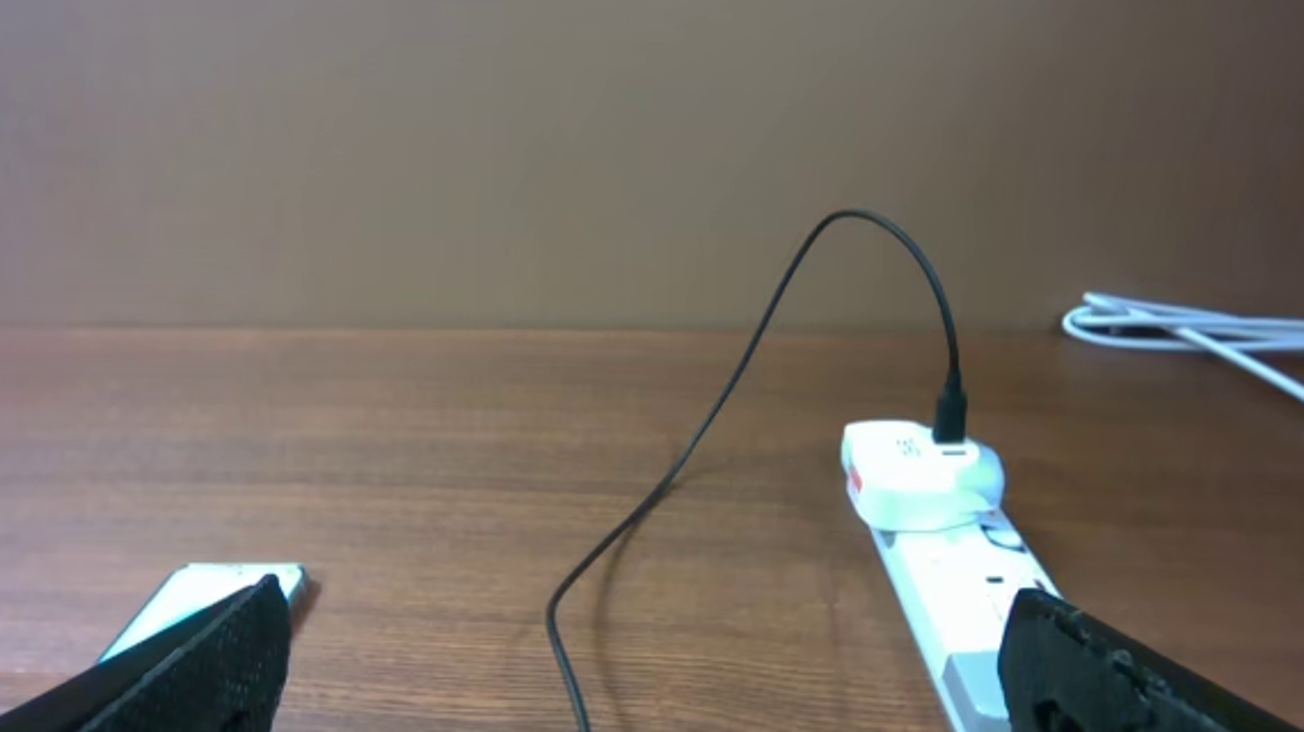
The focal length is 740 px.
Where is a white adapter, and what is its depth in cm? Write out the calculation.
Pixel: (923, 483)
Opposite edges: (901, 607), (1029, 551)
Size in pixels = √((1029 - 901)² + (607 - 551)²) = 140 px
True size ≈ 6.6 cm
Distance = focal length × true size / size in pixels = 740 × 6.6 / 140 = 34.9 cm
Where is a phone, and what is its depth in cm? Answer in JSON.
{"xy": [202, 582], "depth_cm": 35.6}
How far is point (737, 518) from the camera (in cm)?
40.6
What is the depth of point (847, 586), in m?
0.355
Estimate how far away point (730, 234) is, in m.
0.597
